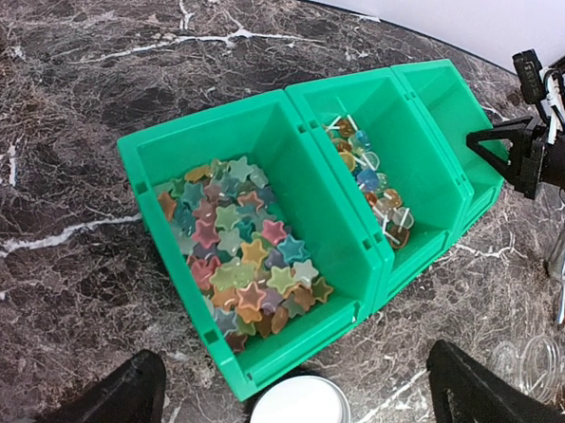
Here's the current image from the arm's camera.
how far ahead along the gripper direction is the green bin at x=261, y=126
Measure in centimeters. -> 17.9 cm.
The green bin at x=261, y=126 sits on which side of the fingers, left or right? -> Left.
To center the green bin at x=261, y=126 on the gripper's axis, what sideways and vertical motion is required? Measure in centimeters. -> 2.5 cm left / 3.7 cm up.
